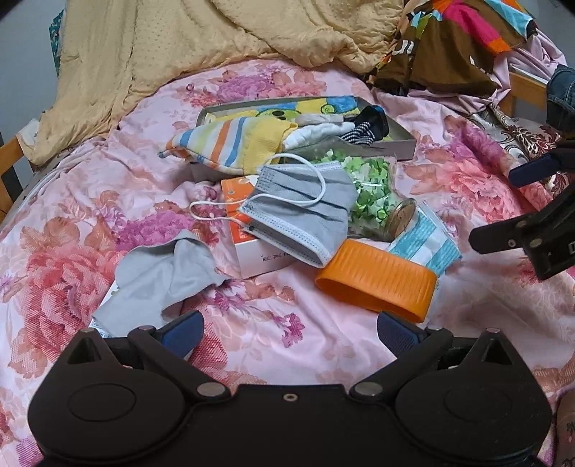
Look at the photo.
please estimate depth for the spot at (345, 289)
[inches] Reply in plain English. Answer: The depth is 8.2 inches.
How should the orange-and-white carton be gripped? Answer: Gently, without crushing its sides
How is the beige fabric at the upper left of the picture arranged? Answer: It is draped loosely over the back of the furniture.
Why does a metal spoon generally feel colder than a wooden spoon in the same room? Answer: Metal conducts heat away from the hand faster than wood does.
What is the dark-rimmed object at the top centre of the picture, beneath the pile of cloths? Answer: A tray
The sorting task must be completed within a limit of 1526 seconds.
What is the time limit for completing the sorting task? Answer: The time limit is 1526 seconds.
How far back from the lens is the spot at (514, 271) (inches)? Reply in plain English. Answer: 8.2 inches or so.
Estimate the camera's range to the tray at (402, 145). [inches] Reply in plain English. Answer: Around 14.7 inches.
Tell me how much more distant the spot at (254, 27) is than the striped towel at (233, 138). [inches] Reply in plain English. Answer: Depth difference is 8.5 inches.
